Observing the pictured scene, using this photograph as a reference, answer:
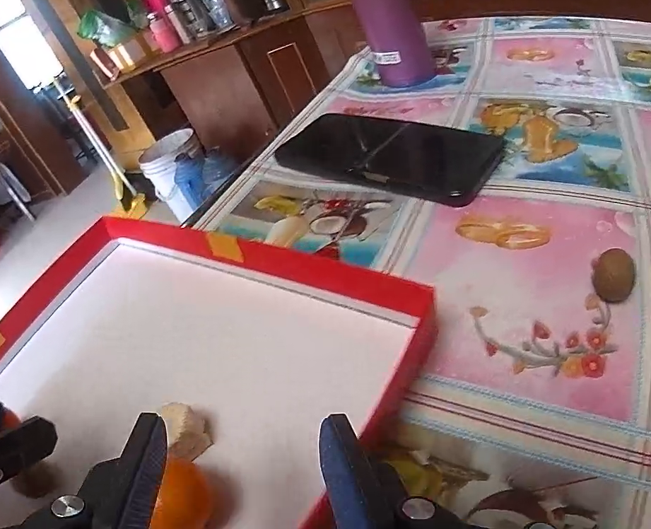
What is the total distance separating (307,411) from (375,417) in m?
0.044

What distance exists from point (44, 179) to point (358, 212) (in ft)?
12.446

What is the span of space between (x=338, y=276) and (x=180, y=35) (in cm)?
171.4

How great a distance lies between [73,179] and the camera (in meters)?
3.230

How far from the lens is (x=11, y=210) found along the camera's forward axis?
10.710 feet

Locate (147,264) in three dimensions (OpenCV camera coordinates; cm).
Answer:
(-12.4, -0.1, 28.7)

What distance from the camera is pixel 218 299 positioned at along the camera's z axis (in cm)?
24.0

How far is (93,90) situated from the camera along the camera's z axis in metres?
1.874

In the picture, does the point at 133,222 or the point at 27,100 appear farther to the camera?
the point at 27,100

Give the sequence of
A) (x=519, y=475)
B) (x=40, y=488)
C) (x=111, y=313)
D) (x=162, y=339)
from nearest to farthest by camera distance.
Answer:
1. (x=519, y=475)
2. (x=40, y=488)
3. (x=162, y=339)
4. (x=111, y=313)

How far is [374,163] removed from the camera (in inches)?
11.59

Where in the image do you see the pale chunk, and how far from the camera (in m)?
(186, 431), 0.160 m

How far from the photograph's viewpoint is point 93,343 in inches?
9.45

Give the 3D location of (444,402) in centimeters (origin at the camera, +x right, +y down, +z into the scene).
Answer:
(5.0, 5.4, 16.7)

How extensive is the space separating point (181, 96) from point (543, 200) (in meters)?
1.634

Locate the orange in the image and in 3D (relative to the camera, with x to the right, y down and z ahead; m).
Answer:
(182, 506), at (-0.047, 0.083, 0.127)

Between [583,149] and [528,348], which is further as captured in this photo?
[583,149]

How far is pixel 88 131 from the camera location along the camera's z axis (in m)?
2.006

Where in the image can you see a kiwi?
(614, 276)

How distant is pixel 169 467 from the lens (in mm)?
136
